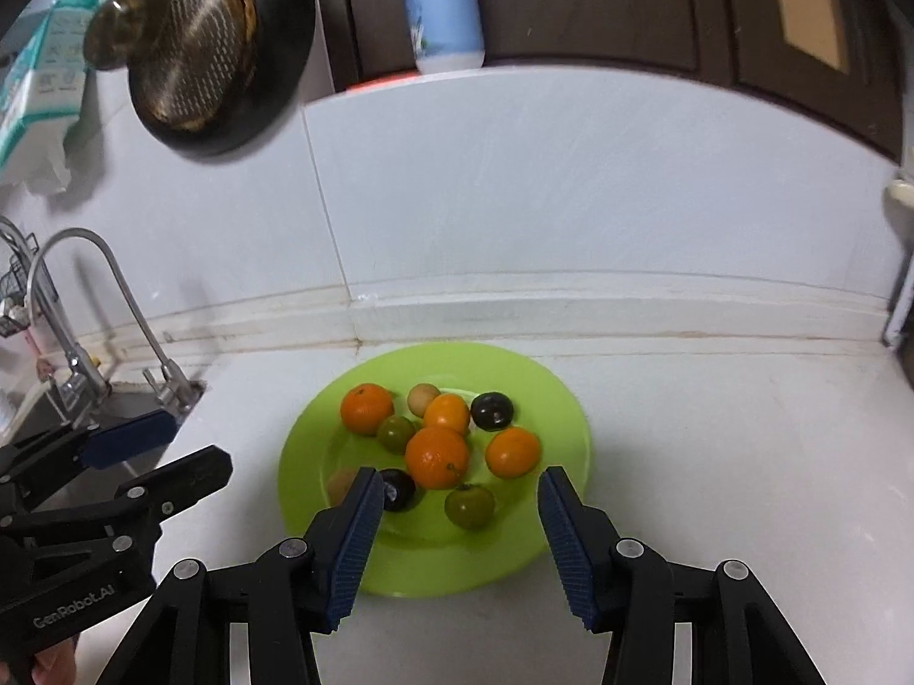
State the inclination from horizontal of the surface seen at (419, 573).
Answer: Roughly 15°
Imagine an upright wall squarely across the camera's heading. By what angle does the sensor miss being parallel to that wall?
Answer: Roughly 36°
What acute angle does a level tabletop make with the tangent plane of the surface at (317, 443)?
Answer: Roughly 17°
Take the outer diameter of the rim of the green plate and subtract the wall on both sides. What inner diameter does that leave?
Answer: Roughly 0.200 m
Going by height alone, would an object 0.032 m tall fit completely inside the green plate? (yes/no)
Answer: No
